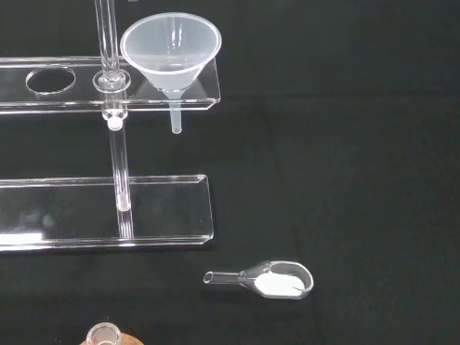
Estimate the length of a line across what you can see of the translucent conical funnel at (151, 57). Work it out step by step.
Real span ~ 7.5 cm
Edges: (120, 43), (197, 79)
Span in pixels = sqrt((197 - 120)**2 + (79 - 43)**2) = 85 px
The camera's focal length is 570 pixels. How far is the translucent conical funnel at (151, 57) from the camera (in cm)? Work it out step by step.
Depth = focal length * real span / span in pixels = 570 * 7.5 / 85 = 50.3 cm
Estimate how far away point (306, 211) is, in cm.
64.5
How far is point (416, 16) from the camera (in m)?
0.976
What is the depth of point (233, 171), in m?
0.692
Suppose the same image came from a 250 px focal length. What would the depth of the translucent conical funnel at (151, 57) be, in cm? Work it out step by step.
Depth = focal length * real span / span in pixels = 250 * 7.5 / 85 = 22.1 cm
